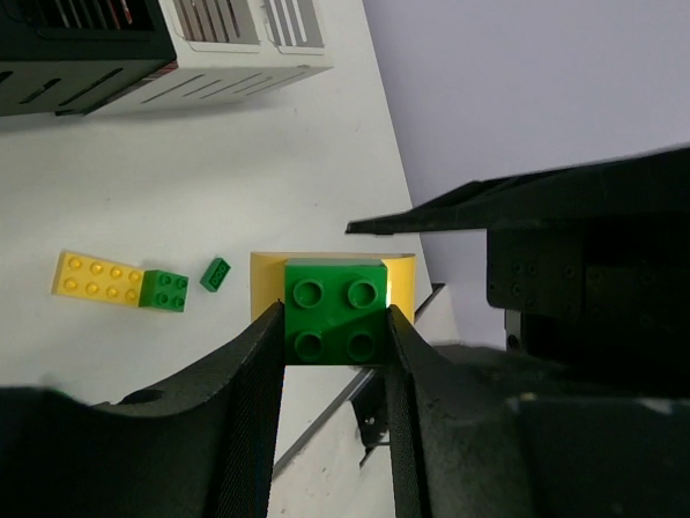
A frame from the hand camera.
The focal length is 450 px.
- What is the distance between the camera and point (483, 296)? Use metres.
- 0.89 m, roughly.
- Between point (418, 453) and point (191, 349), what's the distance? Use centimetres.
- My estimate is 40 cm.
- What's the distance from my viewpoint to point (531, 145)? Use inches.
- Looks like 29 in.
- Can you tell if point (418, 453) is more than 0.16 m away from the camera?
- nope
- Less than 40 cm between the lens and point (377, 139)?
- nope
